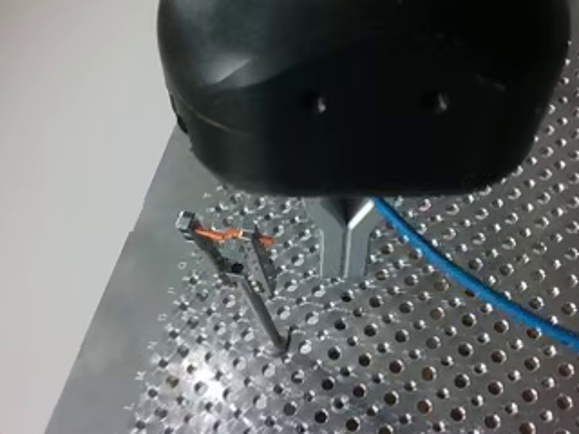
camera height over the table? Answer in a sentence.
It's 35.5 centimeters up.

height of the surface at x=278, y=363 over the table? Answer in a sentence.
It's 0.0 centimeters up.

